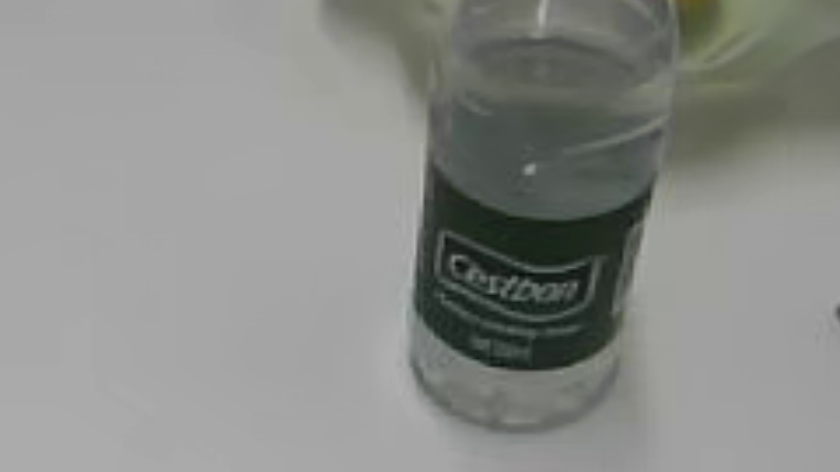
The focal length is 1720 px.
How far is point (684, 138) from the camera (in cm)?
56.6
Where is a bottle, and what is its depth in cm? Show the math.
Location: (558, 61)
Edge pixels: (440, 68), (666, 115)
Size in the image = √((666 − 440)² + (115 − 68)²) = 231 px
True size ≈ 5.5 cm
Distance = focal length × true size / size in the image = 1720 × 5.5 / 231 = 41.0 cm
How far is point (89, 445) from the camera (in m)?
0.467
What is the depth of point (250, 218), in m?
0.533
